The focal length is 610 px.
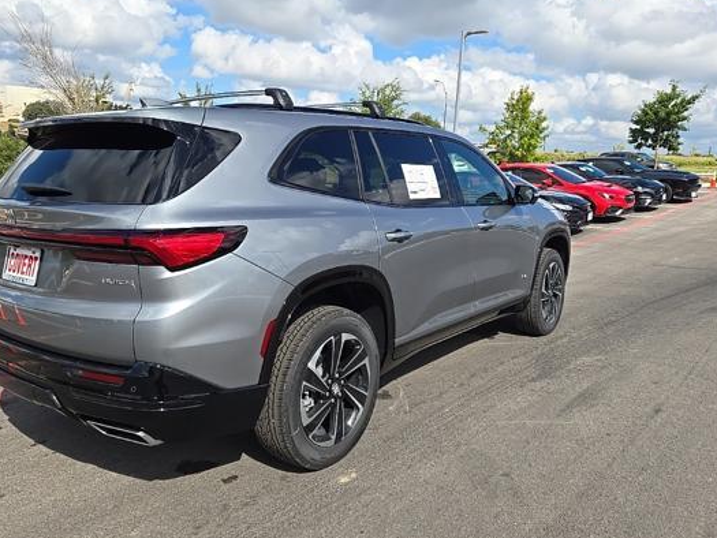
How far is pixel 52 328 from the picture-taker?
2.57m

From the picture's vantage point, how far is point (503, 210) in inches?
182

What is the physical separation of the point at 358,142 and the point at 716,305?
17.4 feet

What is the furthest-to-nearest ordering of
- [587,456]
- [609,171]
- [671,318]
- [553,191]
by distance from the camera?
1. [609,171]
2. [553,191]
3. [671,318]
4. [587,456]

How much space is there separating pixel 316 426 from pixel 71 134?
187 cm

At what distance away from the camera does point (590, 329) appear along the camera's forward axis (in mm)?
5778

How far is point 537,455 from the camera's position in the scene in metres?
3.32

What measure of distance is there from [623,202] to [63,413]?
1508 centimetres

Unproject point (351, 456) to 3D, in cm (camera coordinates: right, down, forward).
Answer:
(-4, 99, 325)

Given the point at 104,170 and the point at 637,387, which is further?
the point at 637,387

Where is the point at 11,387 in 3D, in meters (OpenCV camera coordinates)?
(-1.64, 0.56, 2.84)

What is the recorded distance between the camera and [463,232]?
403 centimetres

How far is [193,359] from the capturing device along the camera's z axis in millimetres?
2450

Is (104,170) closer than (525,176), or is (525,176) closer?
(104,170)

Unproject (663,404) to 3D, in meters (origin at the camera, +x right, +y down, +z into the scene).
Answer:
(1.98, 0.88, 4.06)

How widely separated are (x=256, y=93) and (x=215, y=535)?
229 centimetres

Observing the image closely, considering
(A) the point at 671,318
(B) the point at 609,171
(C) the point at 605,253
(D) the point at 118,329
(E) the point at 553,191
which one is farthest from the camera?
(B) the point at 609,171

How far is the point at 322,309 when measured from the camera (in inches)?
119

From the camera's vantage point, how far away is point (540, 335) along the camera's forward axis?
5.43 m

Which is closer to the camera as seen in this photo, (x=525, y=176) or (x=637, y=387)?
(x=637, y=387)

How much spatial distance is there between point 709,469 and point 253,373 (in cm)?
242

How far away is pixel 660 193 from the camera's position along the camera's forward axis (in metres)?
18.7

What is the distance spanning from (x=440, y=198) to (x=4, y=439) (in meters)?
2.95
